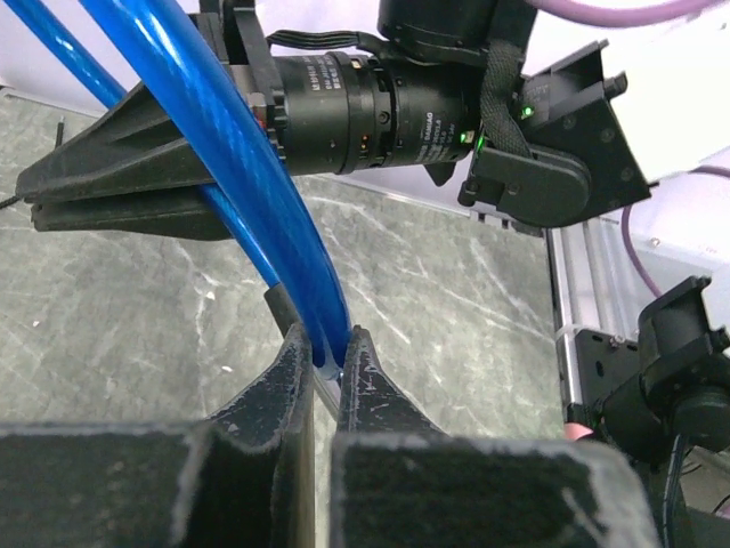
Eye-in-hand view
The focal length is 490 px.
Query: The spot at pixel x=694, y=363 to the spot at pixel x=664, y=88, how far? [cm] Leave out the unit.
Result: 17.6
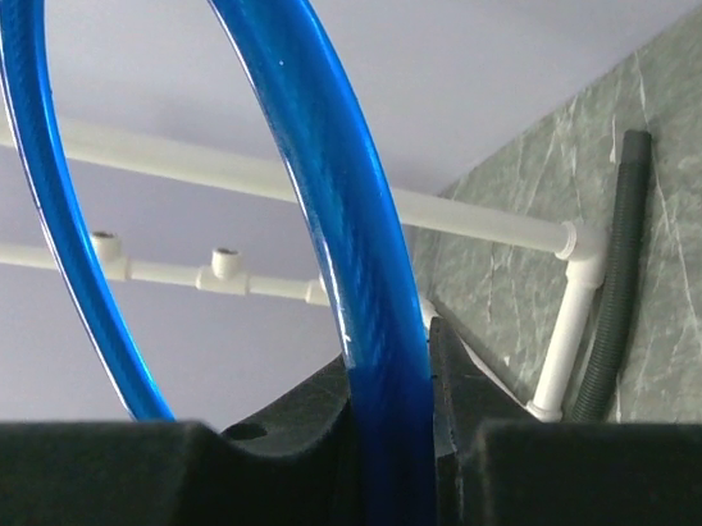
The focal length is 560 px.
Query: The spot at pixel x=634, y=379 to the spot at pixel x=195, y=41, how far? [cm] Leave out the unit.
Result: 52.8
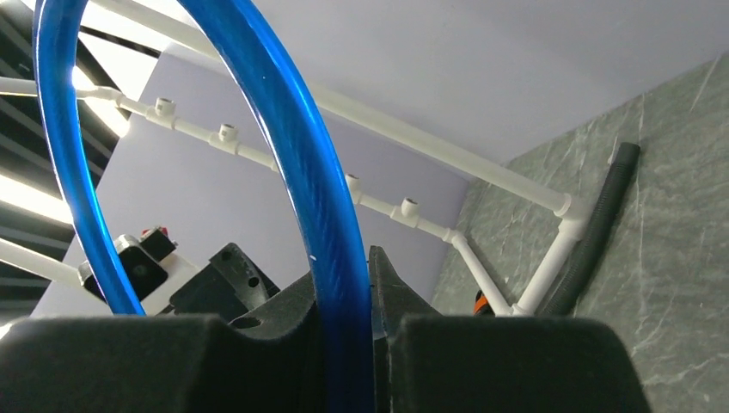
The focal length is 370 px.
Query: The spot at pixel x=240, y=283 to the spot at pixel x=107, y=20, how far? [cm] Leave out the unit.
Result: 99.0
